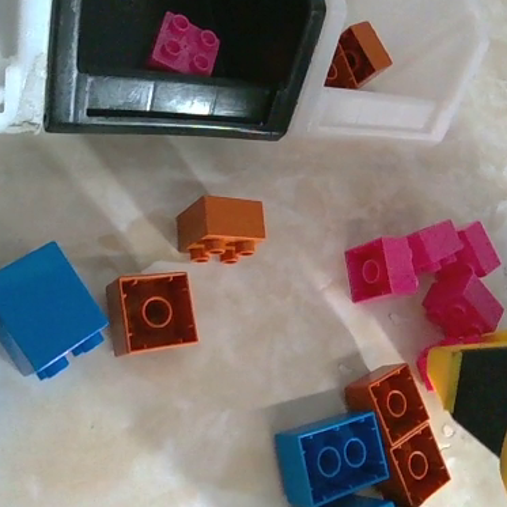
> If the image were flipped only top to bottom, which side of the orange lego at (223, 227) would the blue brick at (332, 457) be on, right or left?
right
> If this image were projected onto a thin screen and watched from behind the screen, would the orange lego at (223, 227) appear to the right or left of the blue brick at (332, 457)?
right
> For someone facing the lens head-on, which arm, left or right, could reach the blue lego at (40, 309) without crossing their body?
right
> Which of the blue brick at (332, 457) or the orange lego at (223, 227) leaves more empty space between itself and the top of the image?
the blue brick
